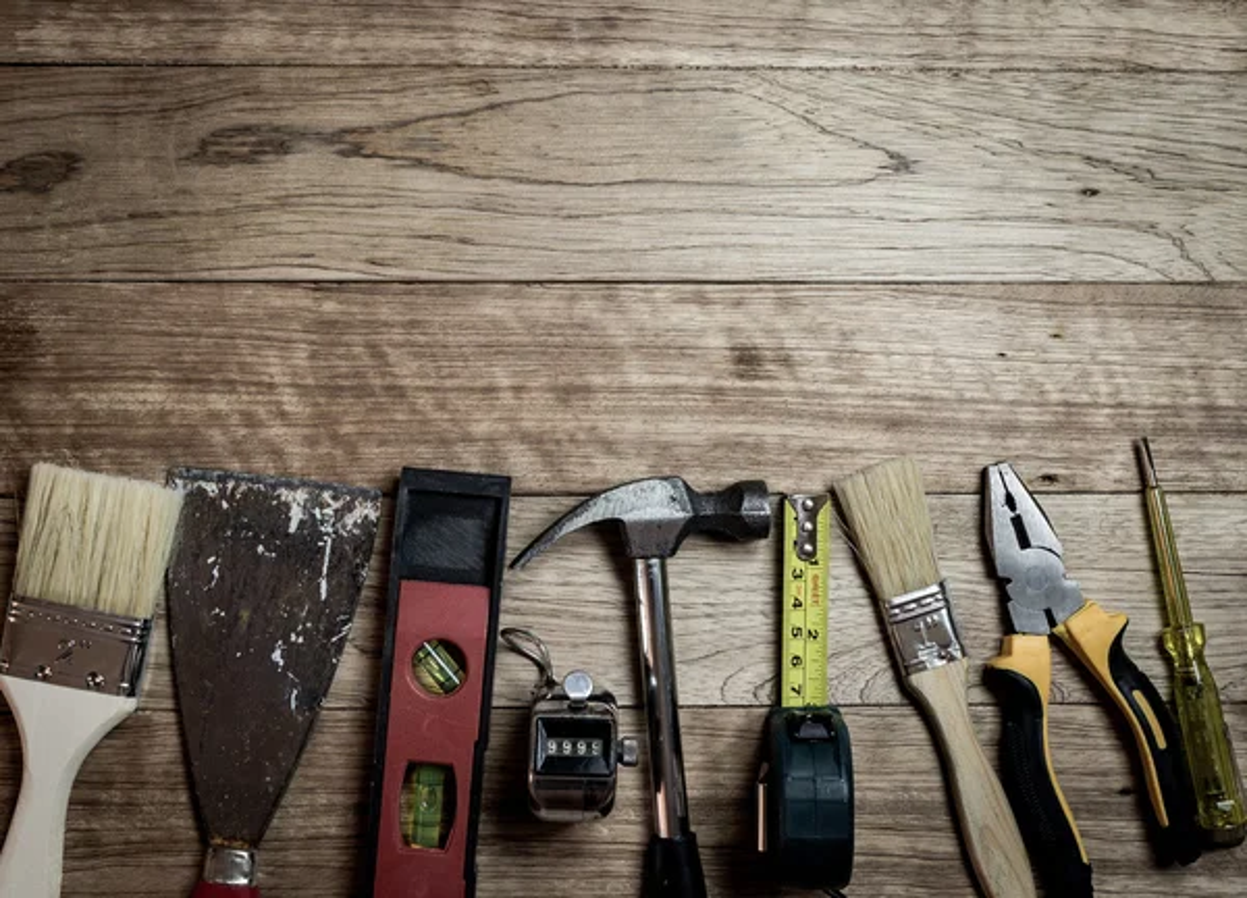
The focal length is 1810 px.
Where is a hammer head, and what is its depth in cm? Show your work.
Location: (664, 516)
Endpoints: (516, 556), (770, 506)
Size in the image = √((770 - 516)² + (556 - 506)²) = 259 px
True size ≈ 9.0 cm
Distance from the camera = focal length × true size / size in the image = 1810 × 9.0 / 259 = 62.9 cm
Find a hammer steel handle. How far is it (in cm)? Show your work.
Location: (661, 699)
Endpoints: (649, 560), (672, 836)
Size in the image = √((672 - 649)² + (836 - 560)²) = 277 px
True size ≈ 9.6 cm
Distance from the camera = focal length × true size / size in the image = 1810 × 9.6 / 277 = 62.7 cm
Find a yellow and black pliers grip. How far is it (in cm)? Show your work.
Location: (1144, 726)
Endpoints: (1088, 601), (1196, 859)
Size in the image = √((1196 - 1088)² + (859 - 601)²) = 280 px
True size ≈ 9.8 cm
Distance from the camera = focal length × true size / size in the image = 1810 × 9.8 / 280 = 63.4 cm
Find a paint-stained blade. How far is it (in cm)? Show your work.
Location: (260, 628)
Endpoints: (227, 840), (281, 483)
Size in the image = √((281 - 227)² + (840 - 483)²) = 361 px
True size ≈ 12.7 cm
Distance from the camera = focal length × true size / size in the image = 1810 × 12.7 / 361 = 63.7 cm
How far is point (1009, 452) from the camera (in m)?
0.660
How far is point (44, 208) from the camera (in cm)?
65.8
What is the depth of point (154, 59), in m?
0.666
